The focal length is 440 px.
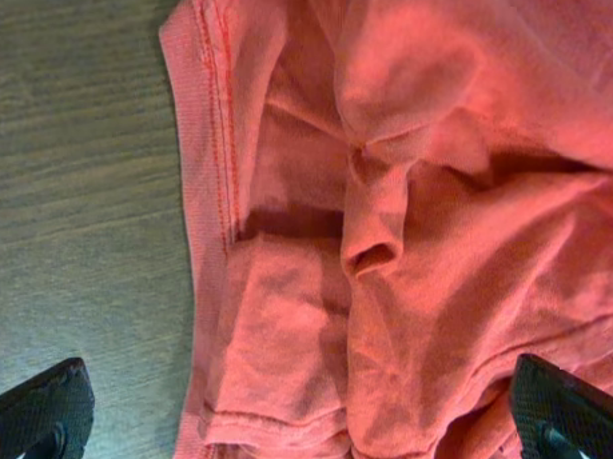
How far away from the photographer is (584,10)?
16.5cm

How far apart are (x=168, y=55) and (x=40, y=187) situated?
68mm

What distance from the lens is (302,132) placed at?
0.551ft

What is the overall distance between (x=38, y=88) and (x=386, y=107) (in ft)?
0.397

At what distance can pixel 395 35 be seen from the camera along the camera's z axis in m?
0.133

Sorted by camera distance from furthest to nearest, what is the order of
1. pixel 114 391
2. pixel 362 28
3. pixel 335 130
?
pixel 114 391
pixel 335 130
pixel 362 28

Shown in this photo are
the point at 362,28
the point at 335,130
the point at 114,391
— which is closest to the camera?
the point at 362,28

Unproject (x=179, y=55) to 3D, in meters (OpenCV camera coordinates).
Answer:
(-0.045, -0.061, 0.151)

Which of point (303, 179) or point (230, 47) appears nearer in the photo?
point (230, 47)

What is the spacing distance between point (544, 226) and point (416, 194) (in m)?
0.054

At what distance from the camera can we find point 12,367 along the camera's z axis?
0.575 ft

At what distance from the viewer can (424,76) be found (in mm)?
141

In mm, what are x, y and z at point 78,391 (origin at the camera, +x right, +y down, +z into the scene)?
(-48, 34, 90)

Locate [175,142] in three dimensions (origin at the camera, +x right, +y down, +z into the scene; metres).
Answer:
(-0.050, -0.033, 0.164)

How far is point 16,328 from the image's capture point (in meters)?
0.171

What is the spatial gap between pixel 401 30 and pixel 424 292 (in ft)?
0.316

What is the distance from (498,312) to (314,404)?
0.083 meters

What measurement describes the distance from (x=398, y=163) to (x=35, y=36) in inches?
5.14

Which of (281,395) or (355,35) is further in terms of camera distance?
(281,395)

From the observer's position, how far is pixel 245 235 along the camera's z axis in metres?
0.173

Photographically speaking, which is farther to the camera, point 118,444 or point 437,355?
point 118,444

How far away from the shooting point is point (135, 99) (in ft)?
0.516

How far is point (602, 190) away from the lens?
170 mm
